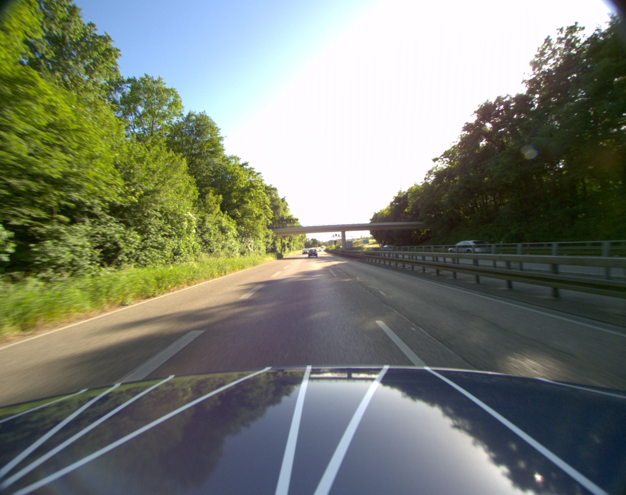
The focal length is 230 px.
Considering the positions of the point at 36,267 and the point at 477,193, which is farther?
the point at 477,193

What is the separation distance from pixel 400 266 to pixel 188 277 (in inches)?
539

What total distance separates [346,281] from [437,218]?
35965mm

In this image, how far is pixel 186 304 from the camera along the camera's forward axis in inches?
292

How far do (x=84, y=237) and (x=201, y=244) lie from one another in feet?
29.6

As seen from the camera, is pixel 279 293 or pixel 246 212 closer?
pixel 279 293

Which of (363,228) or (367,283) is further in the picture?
(363,228)

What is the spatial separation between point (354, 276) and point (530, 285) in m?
8.13

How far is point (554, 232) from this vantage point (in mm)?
22029

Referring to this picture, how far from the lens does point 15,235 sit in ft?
26.1

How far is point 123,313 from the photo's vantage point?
6511mm

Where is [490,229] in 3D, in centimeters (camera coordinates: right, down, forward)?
(2334, -239, 3047)

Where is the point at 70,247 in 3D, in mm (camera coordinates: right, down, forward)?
(-8541, 6, 7917)

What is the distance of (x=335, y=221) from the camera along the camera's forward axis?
4819 cm

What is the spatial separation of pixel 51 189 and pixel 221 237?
47.1 feet

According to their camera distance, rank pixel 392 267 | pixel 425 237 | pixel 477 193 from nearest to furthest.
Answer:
pixel 392 267 < pixel 477 193 < pixel 425 237

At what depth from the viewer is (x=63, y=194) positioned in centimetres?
725

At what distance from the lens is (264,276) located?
1462 centimetres

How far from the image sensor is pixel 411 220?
159 feet

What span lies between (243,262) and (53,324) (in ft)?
45.9

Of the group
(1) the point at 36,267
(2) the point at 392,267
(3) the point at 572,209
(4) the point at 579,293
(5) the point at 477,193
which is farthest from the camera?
(5) the point at 477,193

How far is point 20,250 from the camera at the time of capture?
24.6 ft

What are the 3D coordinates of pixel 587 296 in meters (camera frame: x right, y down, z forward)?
(5.51, 0.99, 4.66)
